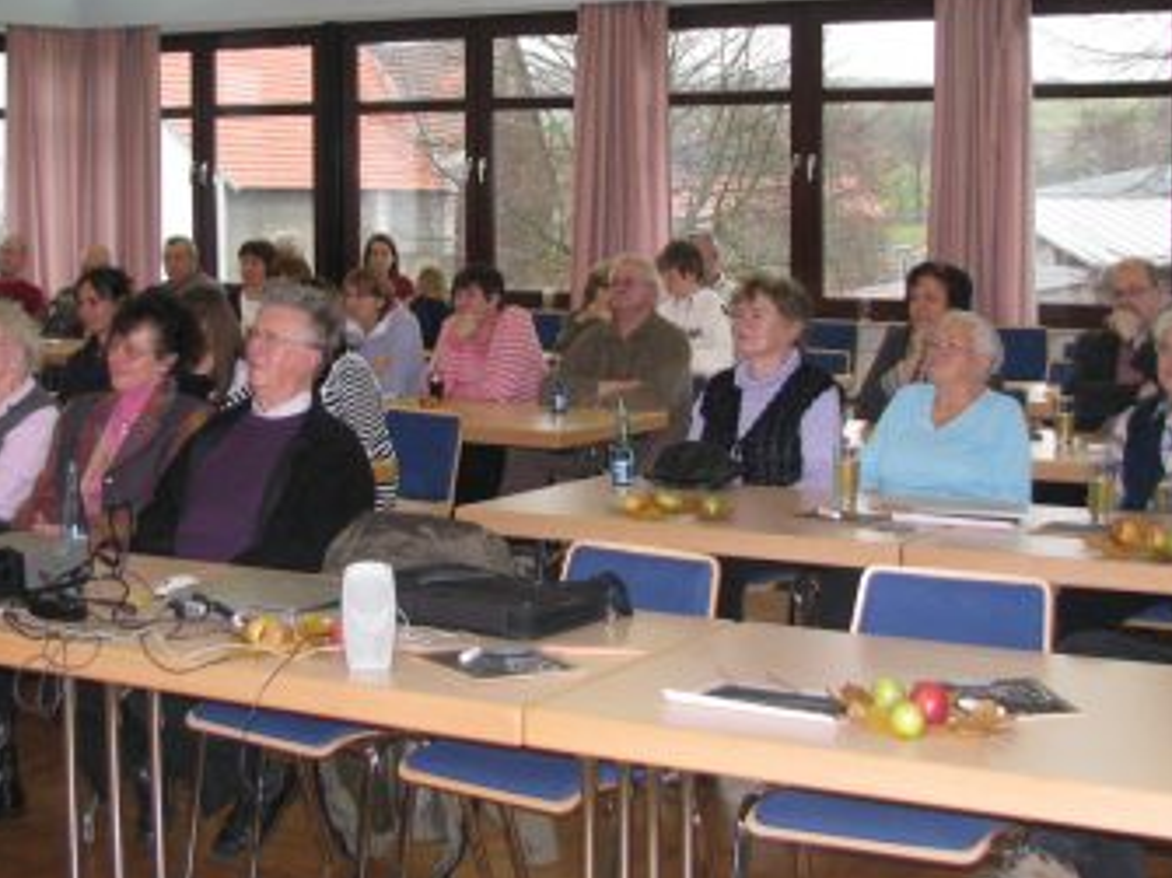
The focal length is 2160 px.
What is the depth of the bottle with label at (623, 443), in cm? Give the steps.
Opposite edges: (623, 398), (623, 489)
Physical span ≈ 25.6 cm
Apparent span = 489 - 398 = 91 px
Distance from the camera = focal length * physical span / apparent span = 2160 * 25.6 / 91 = 607.6 cm
